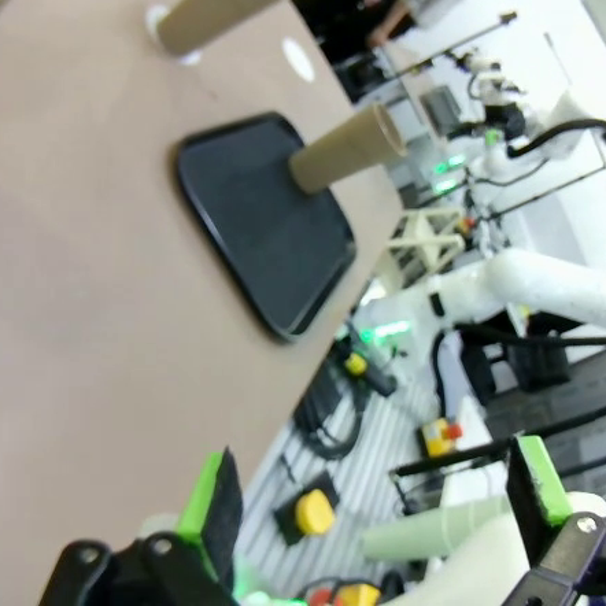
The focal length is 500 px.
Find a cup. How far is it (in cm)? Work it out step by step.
Position in the image: (366, 140)
Edge pixels: (334, 129), (354, 172)
Span in pixels = √((354 - 334)² + (172 - 129)²) = 47 px
Physical span ≈ 6.9 cm
Distance = focal length · physical span / span in pixels = 500 · 6.9 / 47 = 73.4 cm
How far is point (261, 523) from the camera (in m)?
0.61
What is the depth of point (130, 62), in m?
0.49
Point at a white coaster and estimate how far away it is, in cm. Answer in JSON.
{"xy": [156, 13], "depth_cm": 57.0}
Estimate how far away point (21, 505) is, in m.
0.25
